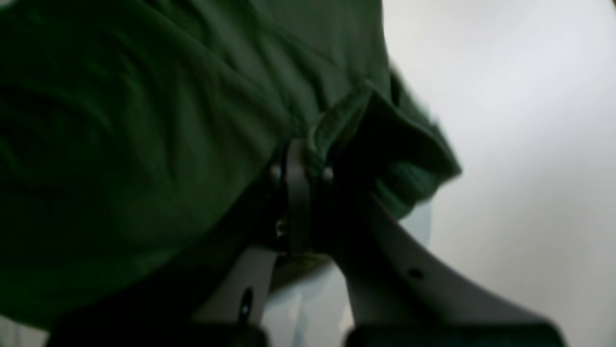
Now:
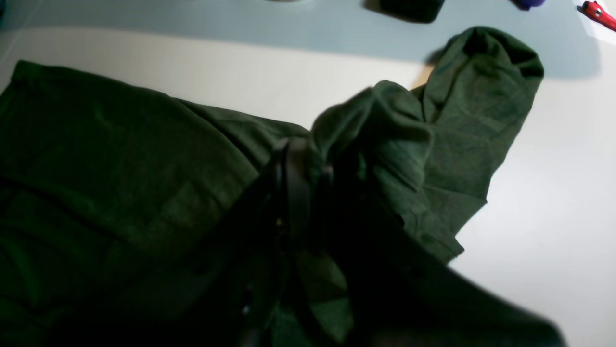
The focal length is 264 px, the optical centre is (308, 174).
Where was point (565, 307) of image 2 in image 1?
[470, 66]
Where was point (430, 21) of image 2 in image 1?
out of view
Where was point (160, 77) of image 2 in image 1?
out of view
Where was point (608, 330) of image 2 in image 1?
[518, 79]
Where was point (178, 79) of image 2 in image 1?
out of view
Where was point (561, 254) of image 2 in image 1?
[469, 17]
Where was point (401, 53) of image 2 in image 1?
out of view
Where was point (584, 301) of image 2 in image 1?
[492, 57]
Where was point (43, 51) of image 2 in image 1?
out of view
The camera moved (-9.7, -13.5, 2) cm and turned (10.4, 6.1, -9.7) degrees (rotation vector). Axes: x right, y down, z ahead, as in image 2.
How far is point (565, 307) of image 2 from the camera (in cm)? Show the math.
Match in image 1: (470, 66)
Lens distortion: small
Without the rotation = (470, 66) rotated by (-10.4, -6.1, 9.7) degrees = (438, 146)
Shift in y = 146 - 307 = -161 px
Pixels from centre = 146 - 174 = -28 px
Depth = (focal length · move down - pixels from centre · move ahead) / shift = (264 · (-13.5) - (-28) · 2) / (-161) = (-3564 - (-56)) / (-161) = -3508 / (-161) = 21.8 cm
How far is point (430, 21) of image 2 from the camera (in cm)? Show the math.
Match in image 1: out of view, so can't triangulate
Estimated depth ≈ 31.6 cm
